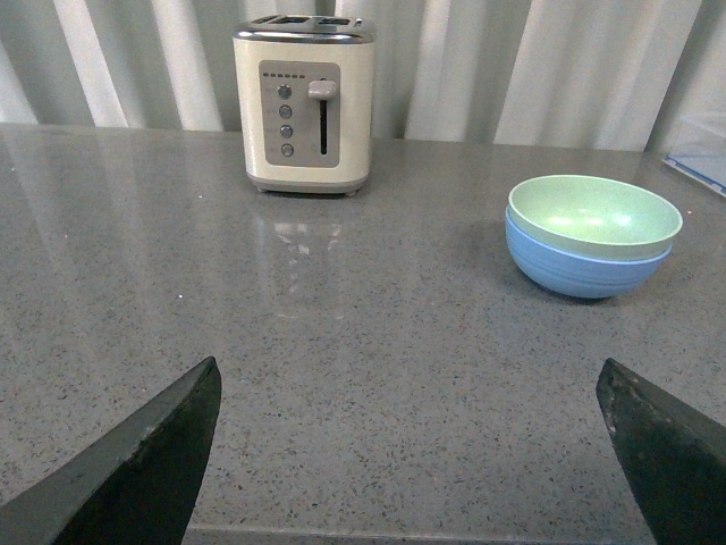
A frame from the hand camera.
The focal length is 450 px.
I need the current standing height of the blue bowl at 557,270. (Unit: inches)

2.0 inches.

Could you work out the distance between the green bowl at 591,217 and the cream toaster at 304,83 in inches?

12.6 inches.

